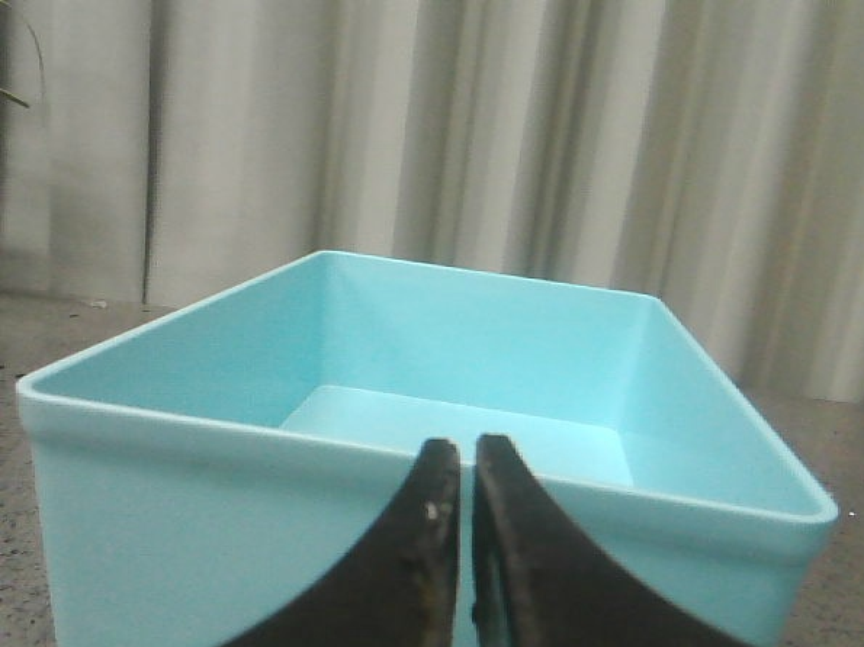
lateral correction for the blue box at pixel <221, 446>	left
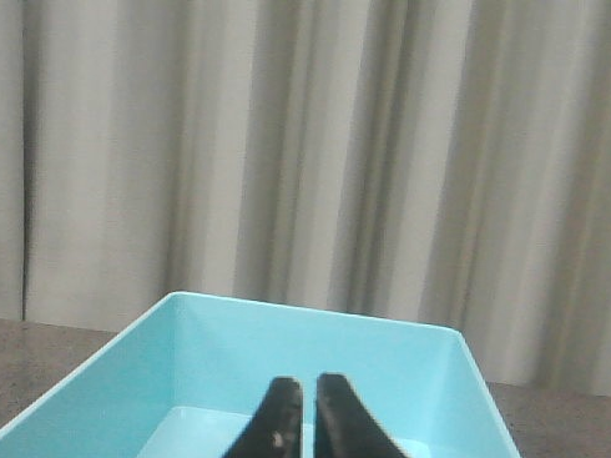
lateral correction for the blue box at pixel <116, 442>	left
